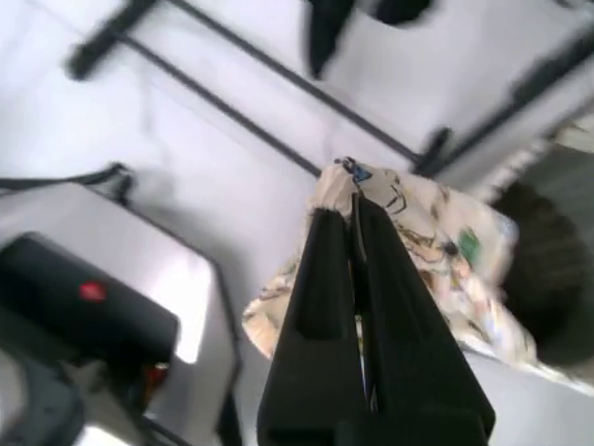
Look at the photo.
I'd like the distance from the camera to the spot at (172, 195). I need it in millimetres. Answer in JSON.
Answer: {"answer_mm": 864}
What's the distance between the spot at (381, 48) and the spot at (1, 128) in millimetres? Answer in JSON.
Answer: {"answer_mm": 834}
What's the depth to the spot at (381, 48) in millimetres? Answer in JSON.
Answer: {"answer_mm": 998}
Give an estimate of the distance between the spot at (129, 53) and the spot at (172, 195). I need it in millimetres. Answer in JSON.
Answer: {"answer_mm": 326}
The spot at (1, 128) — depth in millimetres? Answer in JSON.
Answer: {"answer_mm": 846}
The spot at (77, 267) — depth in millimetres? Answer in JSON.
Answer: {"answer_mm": 580}
